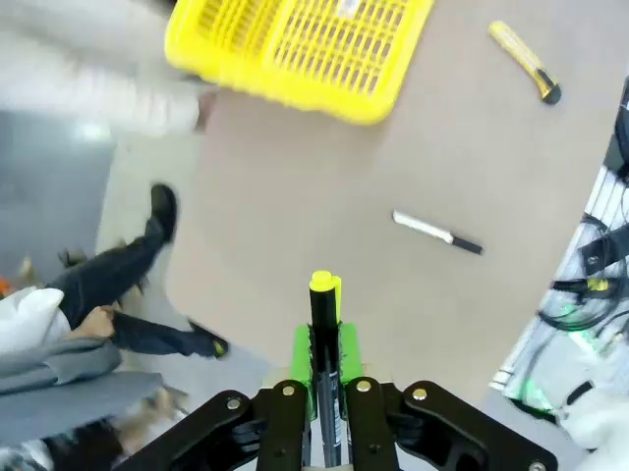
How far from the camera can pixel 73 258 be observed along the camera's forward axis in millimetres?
1871

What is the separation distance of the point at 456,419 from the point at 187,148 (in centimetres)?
162.5

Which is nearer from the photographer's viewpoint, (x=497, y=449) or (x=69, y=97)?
(x=497, y=449)

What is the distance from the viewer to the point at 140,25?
0.390m

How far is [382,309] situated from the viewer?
53.2 centimetres

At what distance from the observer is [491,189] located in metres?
0.455

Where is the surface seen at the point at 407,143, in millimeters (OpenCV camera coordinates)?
(132, -133, 472)

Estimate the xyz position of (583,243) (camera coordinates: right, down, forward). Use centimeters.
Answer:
(52.7, 1.0, 55.1)

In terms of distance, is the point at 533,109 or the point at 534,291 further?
the point at 534,291

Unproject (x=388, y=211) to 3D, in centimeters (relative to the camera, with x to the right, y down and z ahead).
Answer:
(10.9, -3.9, 49.8)

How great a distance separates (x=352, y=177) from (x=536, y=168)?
10.68 inches

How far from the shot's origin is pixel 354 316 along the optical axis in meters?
0.545

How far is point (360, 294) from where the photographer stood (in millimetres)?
536

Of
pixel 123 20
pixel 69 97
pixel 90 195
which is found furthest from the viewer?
pixel 90 195

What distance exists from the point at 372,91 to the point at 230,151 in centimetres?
23.6

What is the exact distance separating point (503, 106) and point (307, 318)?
0.442 m

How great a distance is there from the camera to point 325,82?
476mm

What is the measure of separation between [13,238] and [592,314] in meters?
3.207

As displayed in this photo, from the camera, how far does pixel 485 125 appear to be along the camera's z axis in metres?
0.439

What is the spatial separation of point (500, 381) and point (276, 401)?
0.733 metres

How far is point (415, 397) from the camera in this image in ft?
0.315

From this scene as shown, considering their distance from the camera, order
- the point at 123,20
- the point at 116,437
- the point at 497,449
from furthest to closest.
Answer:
1. the point at 116,437
2. the point at 123,20
3. the point at 497,449

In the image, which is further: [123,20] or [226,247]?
[226,247]
